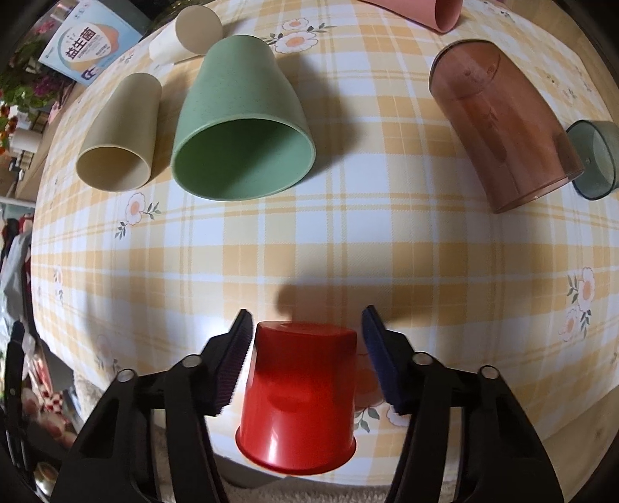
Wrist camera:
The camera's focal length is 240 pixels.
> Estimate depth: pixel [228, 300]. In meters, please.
0.148 meters
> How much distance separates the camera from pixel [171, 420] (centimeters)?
4.5 centimeters
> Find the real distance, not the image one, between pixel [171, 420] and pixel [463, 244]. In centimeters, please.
15.8 centimeters
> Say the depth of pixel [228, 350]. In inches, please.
3.2 inches
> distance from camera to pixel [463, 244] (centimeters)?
12.0 centimeters
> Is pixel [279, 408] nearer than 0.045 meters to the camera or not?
nope
